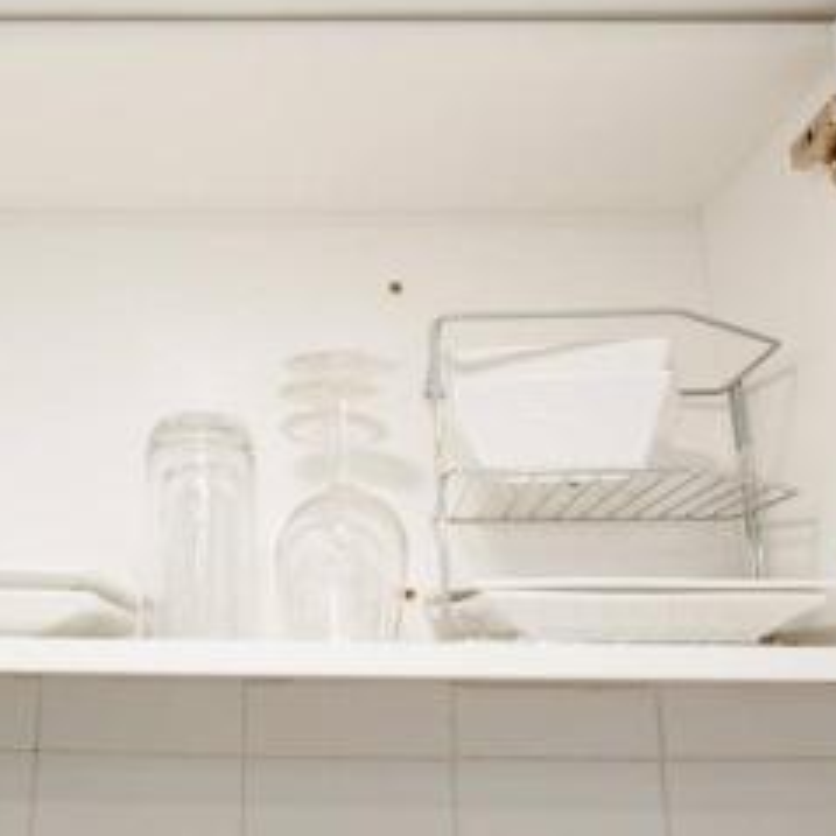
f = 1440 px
The dish rack tray vs the white shelf board, which is nearer the lens?
the white shelf board
